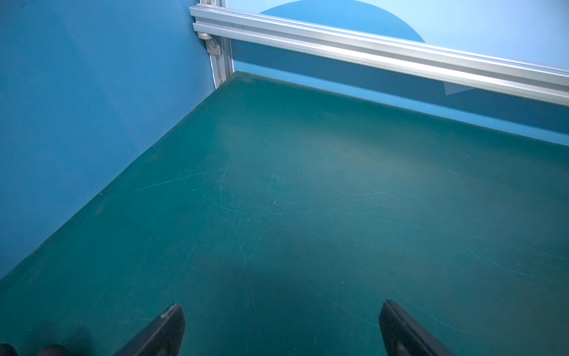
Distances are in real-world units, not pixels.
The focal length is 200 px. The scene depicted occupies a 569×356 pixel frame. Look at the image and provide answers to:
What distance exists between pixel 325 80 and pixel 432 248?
295mm

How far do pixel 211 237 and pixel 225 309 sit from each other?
0.059 meters

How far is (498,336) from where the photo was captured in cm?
15.2

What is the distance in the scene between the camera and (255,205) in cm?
20.9

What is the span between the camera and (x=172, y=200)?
0.676ft

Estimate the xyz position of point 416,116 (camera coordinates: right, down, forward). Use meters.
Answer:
(0.224, -0.112, 0.330)

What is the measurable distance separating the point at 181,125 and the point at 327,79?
0.836 feet

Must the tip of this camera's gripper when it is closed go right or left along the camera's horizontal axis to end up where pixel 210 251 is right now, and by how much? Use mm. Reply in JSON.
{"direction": "left", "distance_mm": 63}

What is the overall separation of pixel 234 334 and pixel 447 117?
1.391 feet

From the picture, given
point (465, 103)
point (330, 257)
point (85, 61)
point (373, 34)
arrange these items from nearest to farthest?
point (330, 257)
point (85, 61)
point (373, 34)
point (465, 103)

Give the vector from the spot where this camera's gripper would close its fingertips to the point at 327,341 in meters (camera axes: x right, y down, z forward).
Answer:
(0.033, 0.053, 0.049)

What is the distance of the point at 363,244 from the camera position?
0.190 m

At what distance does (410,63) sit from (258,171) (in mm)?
257

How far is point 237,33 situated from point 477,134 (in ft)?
1.312

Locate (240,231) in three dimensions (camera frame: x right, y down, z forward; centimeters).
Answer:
(-3.9, 3.8, 19.0)

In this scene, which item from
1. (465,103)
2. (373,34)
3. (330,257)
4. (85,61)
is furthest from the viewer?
(465,103)

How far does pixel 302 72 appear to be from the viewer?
361 mm

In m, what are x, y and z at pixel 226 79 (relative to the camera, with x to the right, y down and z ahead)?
(-0.101, -0.189, 0.367)

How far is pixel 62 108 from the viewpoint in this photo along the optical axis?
0.193 meters

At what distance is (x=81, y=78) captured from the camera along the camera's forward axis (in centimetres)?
20.2

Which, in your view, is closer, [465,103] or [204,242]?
[204,242]

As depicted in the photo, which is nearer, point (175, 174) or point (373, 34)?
point (175, 174)

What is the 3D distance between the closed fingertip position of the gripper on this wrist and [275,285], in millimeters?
73

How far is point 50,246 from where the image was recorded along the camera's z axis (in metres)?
0.172

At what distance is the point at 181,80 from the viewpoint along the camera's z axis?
0.319 m

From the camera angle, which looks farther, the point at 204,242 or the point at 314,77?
the point at 314,77

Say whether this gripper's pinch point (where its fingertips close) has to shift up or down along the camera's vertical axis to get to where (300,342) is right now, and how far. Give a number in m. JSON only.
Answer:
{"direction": "down", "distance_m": 0.053}
